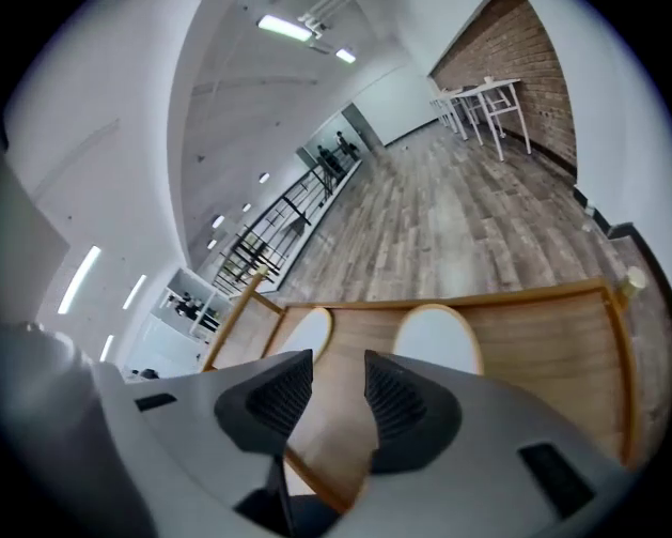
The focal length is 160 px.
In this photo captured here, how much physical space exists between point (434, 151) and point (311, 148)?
5053 mm

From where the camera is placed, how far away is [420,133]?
3542 millimetres

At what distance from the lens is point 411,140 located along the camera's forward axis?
3.487 m

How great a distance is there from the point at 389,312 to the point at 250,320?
117.48 inches

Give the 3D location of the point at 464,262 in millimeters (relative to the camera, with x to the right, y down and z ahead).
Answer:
(789, -45, 847)

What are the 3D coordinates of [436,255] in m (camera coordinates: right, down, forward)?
(0.700, -0.100, 1.025)

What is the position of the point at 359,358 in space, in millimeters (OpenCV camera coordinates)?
(36, 136, 225)

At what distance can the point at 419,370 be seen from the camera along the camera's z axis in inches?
2.55

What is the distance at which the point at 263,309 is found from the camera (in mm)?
2517

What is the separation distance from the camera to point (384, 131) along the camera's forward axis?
4321 millimetres

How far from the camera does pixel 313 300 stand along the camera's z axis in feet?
5.573

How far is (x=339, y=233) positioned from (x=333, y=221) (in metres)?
0.666

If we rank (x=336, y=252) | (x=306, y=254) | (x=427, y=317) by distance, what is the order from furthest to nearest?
1. (x=306, y=254)
2. (x=336, y=252)
3. (x=427, y=317)

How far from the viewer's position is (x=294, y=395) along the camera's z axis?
7.8 cm

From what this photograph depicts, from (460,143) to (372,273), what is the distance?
254.1 cm

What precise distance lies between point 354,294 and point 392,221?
910mm

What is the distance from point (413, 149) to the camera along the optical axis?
283.2 cm

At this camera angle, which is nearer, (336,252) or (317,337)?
(317,337)

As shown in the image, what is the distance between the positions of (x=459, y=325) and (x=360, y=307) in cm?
16.0

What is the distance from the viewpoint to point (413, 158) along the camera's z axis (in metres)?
2.479

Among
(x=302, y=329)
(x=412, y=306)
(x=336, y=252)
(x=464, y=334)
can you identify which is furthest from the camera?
(x=336, y=252)

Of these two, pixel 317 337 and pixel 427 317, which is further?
pixel 317 337
